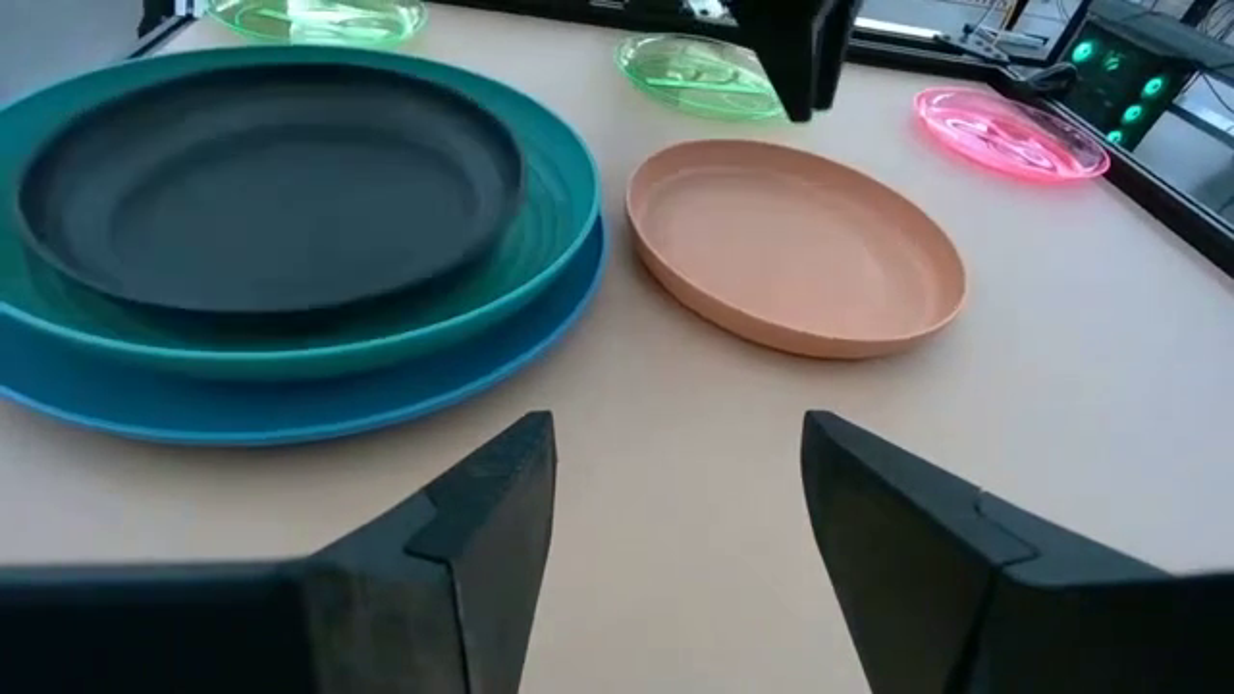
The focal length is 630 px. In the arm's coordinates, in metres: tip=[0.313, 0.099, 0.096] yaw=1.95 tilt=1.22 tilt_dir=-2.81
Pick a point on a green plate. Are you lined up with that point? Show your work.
Green plate: at (388, 344)
Going straight down, the gripper lands at: (612, 690)
Gap right in the image ≈ -0.078 m
Gap up in the image ≈ 0.080 m
Image right, in the arm's axes = (cos(yaw), sin(yaw)) = (cos(1.95), sin(1.95)) = (-0.370, 0.929)
Image up, in the arm's axes = (-sin(yaw), cos(yaw)) = (-0.929, -0.370)
Move = gap right × image right + gap up × image up = -0.078 × (-0.370, 0.929) + 0.080 × (-0.929, -0.370) = (-0.045, -0.102) m
New position = tip + move = (0.313, 0.099) + (-0.045, -0.102) = (0.268, -0.003) m
Distance to move = √((-0.045)² + (-0.102)²) = 0.111 m
Lined up (within 0.02 m)? 0.111 ≥ 0.02, so no
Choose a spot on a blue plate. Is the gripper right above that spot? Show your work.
Blue plate: at (118, 398)
Going straight down, the gripper lands at: (612, 690)
Gap right in the image ≈ -0.158 m
Gap up in the image ≈ 0.064 m
Image right, in the arm's axes = (cos(yaw), sin(yaw)) = (cos(1.95), sin(1.95)) = (-0.370, 0.929)
Image up, in the arm's axes = (-sin(yaw), cos(yaw)) = (-0.929, -0.370)
Move = gap right × image right + gap up × image up = -0.158 × (-0.370, 0.929) + 0.064 × (-0.929, -0.370) = (-0.001, -0.170) m
New position = tip + move = (0.313, 0.099) + (-0.001, -0.170) = (0.312, -0.071) m
Distance to move = √((-0.001)² + (-0.170)²) = 0.170 m
Lined up (within 0.02 m)? 0.170 ≥ 0.02, so no
